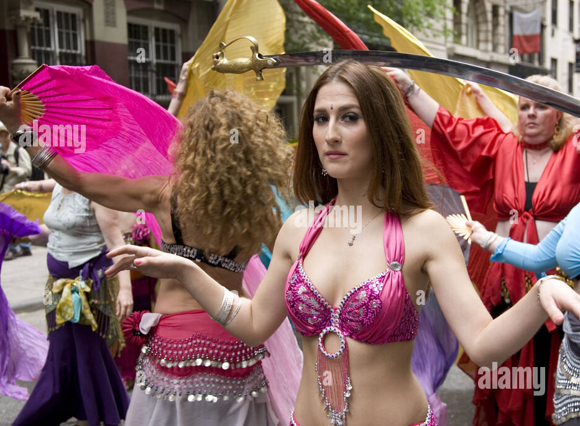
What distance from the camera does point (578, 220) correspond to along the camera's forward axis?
2811 mm

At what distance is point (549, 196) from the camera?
3534mm

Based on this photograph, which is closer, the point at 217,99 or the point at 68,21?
the point at 217,99

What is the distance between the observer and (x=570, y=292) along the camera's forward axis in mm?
1456

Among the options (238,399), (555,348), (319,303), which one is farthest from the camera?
(555,348)

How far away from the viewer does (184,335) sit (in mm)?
2675

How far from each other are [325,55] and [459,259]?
29.3 inches

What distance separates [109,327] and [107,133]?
2.06 metres

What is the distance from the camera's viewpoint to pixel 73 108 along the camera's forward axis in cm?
289

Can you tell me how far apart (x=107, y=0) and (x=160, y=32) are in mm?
1994

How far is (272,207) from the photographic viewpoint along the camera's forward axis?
282 centimetres

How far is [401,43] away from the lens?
161 inches

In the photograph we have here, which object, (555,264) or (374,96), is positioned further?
(555,264)

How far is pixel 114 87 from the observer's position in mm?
2911

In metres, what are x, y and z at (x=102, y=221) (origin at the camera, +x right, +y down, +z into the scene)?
(-1.11, 0.05, 4.17)

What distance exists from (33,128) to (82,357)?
213 cm

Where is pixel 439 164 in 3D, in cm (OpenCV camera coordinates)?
(85, -28, 387)

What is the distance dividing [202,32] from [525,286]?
1395cm

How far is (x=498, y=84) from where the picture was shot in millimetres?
2076

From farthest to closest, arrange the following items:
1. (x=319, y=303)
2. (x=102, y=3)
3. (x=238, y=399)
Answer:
1. (x=102, y=3)
2. (x=238, y=399)
3. (x=319, y=303)

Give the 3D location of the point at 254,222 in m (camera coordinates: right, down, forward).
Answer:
(-0.14, 0.04, 2.73)

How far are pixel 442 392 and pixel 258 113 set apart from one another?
341 centimetres
